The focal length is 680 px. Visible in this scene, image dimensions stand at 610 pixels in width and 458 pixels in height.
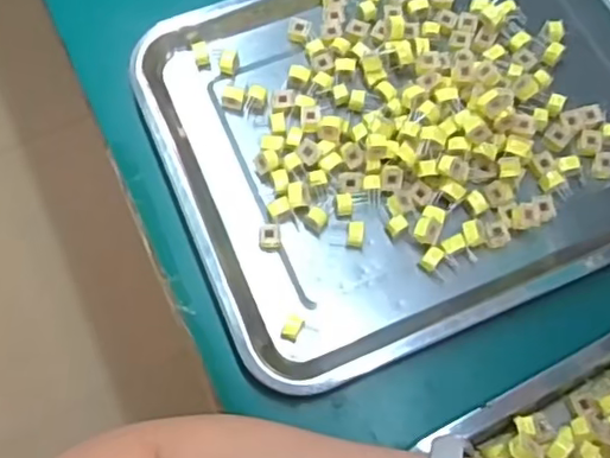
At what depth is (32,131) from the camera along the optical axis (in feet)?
4.249

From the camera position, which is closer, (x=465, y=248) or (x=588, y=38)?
(x=465, y=248)

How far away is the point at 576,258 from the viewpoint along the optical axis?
1.531ft

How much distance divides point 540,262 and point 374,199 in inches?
4.72

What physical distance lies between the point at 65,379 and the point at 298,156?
85.3 cm

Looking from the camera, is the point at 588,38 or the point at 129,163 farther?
the point at 588,38

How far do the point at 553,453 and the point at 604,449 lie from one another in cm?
3.3

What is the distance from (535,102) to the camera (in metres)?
0.503

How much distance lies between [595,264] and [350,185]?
0.563ft

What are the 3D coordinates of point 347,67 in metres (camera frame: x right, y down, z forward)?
(0.031, -0.122, 0.504)

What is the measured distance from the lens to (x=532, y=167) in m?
0.484

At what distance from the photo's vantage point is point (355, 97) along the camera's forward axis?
19.35 inches

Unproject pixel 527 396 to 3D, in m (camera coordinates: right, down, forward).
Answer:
(0.133, 0.100, 0.418)

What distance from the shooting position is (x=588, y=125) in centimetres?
49.9

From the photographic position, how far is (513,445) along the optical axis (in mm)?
397

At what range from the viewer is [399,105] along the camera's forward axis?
19.18 inches

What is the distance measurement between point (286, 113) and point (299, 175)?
0.159ft

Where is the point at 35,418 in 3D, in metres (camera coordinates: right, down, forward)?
(-0.453, 0.315, 1.132)

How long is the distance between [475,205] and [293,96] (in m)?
0.150

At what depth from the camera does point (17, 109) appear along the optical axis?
130.5 cm
